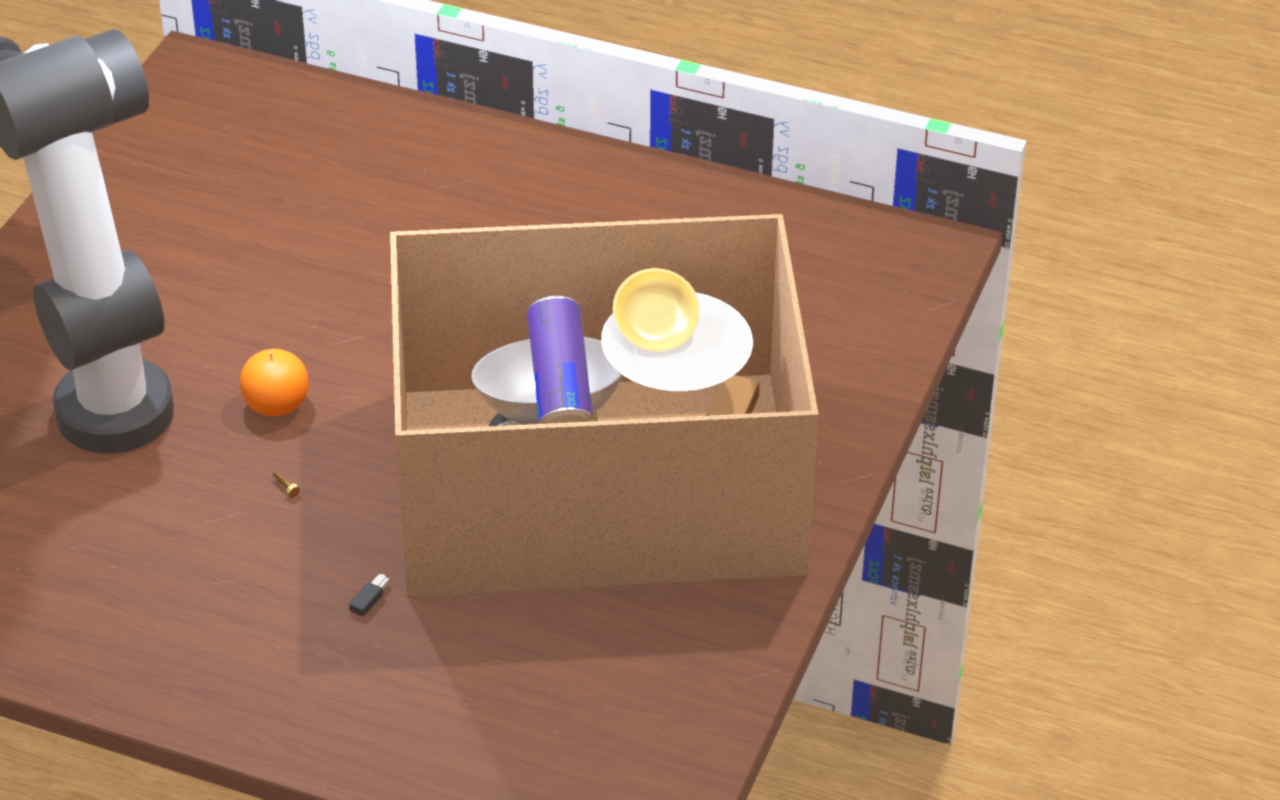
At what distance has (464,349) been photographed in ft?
10.138

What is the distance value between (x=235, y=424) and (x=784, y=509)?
2.014 ft

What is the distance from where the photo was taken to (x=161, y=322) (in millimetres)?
2995

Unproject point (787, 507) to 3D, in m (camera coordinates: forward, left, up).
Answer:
(2.869, -0.144, -0.105)

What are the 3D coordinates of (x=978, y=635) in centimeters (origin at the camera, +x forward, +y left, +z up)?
(407.7, -47.0, -32.7)

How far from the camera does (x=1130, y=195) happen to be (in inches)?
188.66

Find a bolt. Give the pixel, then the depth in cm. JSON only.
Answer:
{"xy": [291, 488], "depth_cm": 300.3}

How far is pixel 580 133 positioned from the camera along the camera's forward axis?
11.355 feet

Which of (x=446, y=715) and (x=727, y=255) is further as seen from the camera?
(x=727, y=255)

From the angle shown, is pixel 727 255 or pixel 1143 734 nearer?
pixel 727 255

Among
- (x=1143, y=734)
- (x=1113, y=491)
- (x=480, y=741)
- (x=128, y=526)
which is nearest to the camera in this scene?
(x=480, y=741)

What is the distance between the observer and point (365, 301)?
3.238 m

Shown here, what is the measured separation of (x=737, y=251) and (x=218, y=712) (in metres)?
0.712

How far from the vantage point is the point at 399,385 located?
281.3 centimetres

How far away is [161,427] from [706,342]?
22.86 inches

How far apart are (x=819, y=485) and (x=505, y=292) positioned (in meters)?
0.381

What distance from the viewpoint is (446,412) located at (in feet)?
10.180

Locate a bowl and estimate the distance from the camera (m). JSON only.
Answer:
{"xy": [656, 310], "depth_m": 2.991}

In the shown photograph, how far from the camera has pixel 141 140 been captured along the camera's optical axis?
3.447 metres
